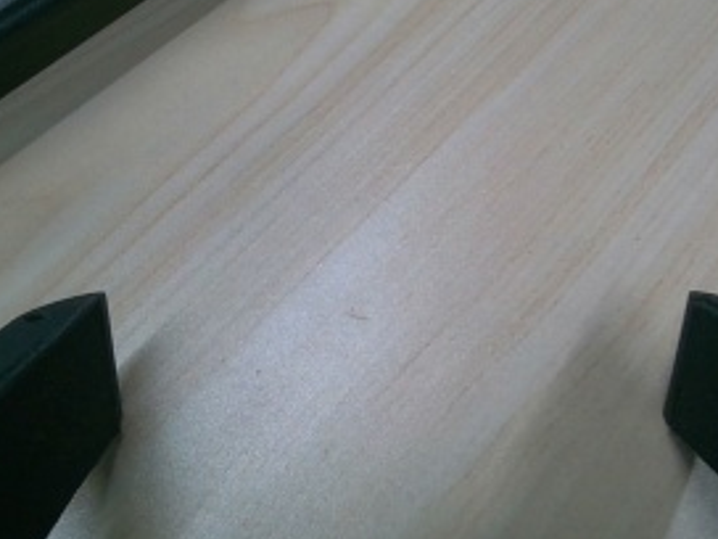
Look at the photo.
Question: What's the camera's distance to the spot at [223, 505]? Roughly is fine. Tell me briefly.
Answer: Roughly 10cm from the viewpoint.

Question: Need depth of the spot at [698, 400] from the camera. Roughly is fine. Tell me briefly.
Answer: 9cm, roughly.

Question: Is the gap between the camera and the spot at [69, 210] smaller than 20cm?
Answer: Yes.

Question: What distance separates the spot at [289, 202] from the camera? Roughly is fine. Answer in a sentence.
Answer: It's roughly 14cm from the lens.

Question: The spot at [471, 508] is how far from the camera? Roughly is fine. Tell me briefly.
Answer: Approximately 10cm.

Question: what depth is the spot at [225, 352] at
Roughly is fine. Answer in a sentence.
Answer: I'd say 12cm.

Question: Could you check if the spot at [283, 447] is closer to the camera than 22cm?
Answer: Yes.

